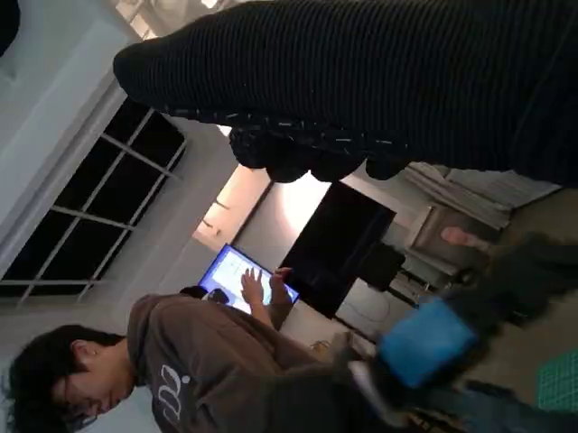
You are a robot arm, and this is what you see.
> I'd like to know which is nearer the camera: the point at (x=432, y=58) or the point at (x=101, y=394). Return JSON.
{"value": "point at (x=432, y=58)"}
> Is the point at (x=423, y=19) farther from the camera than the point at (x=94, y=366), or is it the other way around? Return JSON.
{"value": "point at (x=94, y=366)"}
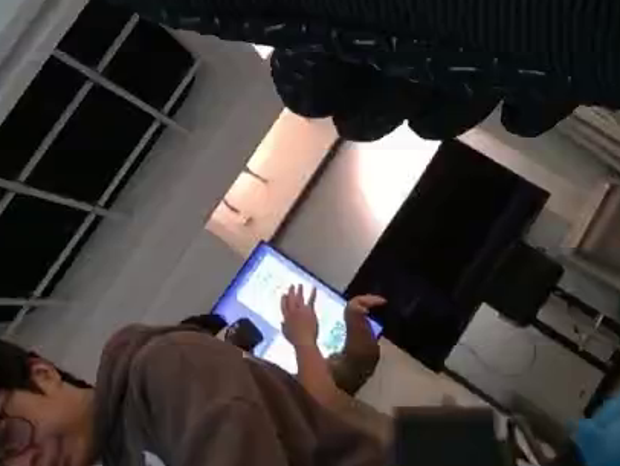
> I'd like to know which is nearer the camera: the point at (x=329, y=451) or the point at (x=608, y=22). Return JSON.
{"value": "point at (x=608, y=22)"}
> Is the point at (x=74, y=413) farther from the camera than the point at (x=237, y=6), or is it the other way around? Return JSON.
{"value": "point at (x=74, y=413)"}
